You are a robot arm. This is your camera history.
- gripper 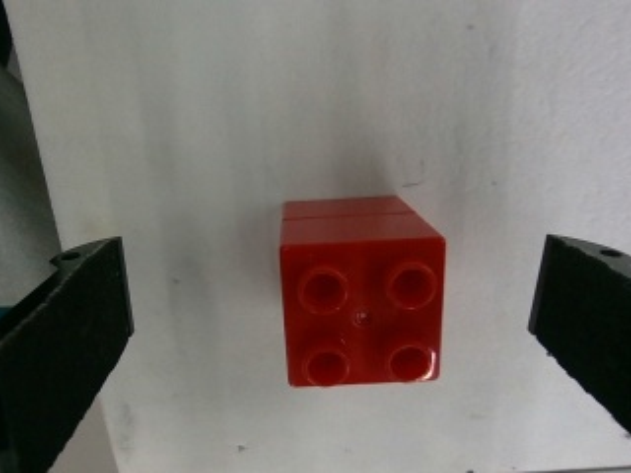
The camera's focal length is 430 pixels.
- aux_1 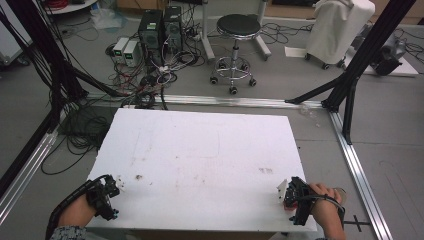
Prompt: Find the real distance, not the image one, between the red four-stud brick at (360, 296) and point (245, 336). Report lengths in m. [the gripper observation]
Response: 0.056

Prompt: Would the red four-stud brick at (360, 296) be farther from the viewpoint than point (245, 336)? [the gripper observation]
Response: No.

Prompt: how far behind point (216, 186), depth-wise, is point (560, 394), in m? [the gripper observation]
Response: 0.031

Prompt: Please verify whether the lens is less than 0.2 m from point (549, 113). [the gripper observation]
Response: Yes.

